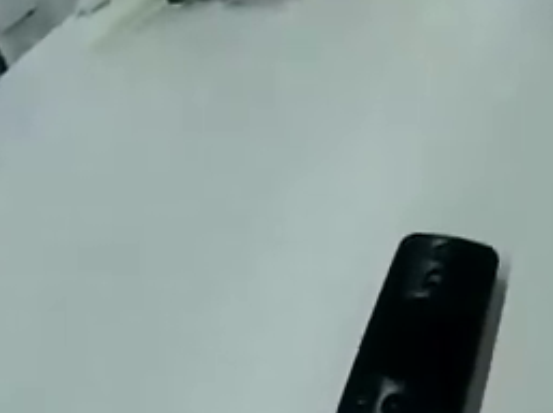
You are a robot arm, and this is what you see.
* **the white table seen at column 166, row 259 depth value (centimetres):** 21.6
* **camera depth of the spot at column 291, row 93 (centimetres):** 28.3
* **the spot at column 211, row 328 z distance from camera (centimetres):** 17.9
